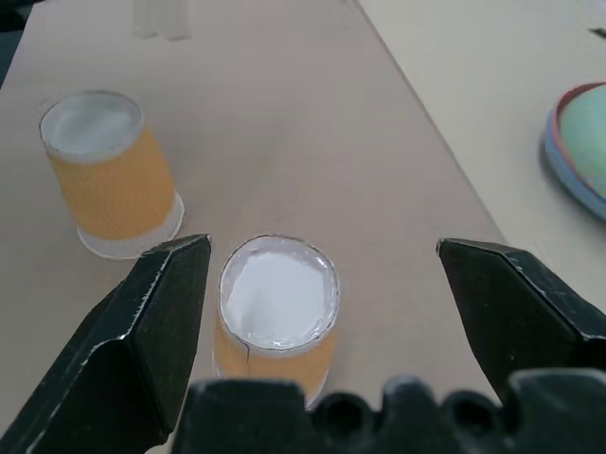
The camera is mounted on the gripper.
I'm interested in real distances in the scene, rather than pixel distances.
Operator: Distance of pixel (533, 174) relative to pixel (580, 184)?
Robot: 5.8 cm
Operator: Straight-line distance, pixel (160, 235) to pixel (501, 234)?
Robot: 27.1 cm
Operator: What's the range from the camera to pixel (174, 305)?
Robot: 7.2 cm
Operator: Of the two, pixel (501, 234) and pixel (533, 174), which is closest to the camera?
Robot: pixel (501, 234)
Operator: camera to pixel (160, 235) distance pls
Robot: 25.1 cm
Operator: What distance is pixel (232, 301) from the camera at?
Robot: 15.0 cm
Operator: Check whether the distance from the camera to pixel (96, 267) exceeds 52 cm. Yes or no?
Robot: no
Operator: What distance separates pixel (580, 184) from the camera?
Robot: 31.1 cm
